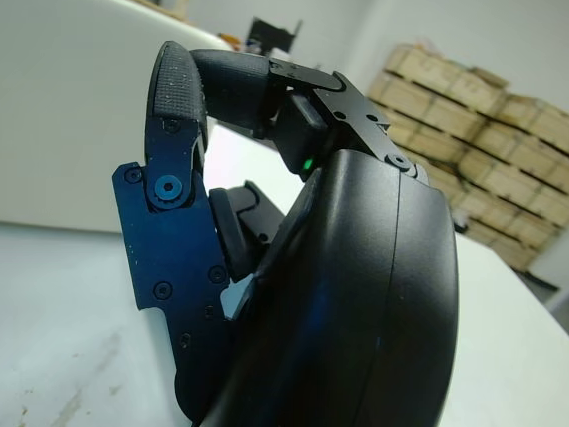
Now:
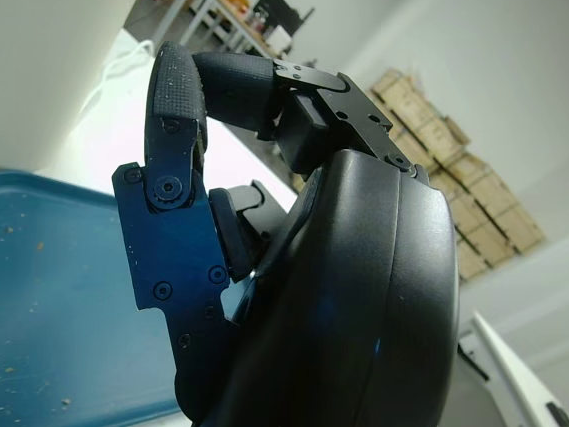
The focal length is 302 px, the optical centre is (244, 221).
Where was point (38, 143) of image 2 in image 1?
hidden
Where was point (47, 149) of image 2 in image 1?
hidden
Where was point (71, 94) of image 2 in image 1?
hidden
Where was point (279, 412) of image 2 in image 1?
on the gripper
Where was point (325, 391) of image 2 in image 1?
on the gripper
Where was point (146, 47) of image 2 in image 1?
hidden
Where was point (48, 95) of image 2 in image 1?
hidden
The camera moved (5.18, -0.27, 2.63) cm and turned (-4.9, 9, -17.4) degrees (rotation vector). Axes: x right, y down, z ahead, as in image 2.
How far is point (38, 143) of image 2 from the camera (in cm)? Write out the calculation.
Match in image 1: hidden, so can't triangulate
Depth ≈ 20.9 cm
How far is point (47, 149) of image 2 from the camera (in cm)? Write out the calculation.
Match in image 1: hidden, so can't triangulate
Depth ≈ 22.0 cm
